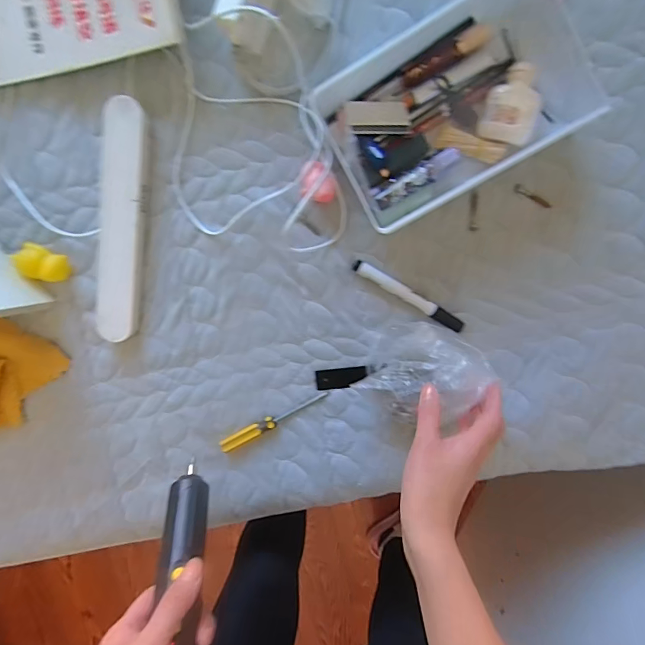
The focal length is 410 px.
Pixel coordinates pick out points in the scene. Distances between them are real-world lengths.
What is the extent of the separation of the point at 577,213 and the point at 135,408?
53.4cm

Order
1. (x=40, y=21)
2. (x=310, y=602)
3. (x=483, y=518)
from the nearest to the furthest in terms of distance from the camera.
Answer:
(x=40, y=21) → (x=483, y=518) → (x=310, y=602)

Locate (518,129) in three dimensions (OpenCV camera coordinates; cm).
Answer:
(18.8, -18.5, 39.6)

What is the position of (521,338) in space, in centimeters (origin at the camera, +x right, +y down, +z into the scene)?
(21.8, 1.7, 45.1)

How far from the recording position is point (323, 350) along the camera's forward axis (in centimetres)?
47.3

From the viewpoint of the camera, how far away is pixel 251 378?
48.6 centimetres

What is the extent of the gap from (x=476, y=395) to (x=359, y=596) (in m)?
0.88

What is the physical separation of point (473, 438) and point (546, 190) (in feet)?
0.87

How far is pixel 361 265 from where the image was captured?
44.0 cm

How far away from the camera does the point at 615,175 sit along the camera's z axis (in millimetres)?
414

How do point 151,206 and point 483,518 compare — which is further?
point 483,518

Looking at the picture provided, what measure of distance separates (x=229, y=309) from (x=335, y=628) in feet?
3.15

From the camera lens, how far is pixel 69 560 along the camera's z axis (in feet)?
3.34

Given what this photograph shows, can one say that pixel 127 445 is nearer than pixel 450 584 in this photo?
No

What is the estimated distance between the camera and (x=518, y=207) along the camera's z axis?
42.9 centimetres

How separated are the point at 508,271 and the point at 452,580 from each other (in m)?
0.30

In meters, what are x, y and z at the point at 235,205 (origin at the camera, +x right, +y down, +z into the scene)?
(-0.095, -0.129, 0.453)

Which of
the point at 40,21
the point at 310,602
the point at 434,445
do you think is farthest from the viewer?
the point at 310,602

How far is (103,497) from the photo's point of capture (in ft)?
1.66

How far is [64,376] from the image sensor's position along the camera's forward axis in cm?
49.1

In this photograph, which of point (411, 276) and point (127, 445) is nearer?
point (411, 276)

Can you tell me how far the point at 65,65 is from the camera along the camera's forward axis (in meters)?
0.42

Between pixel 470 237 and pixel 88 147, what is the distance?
1.399 feet
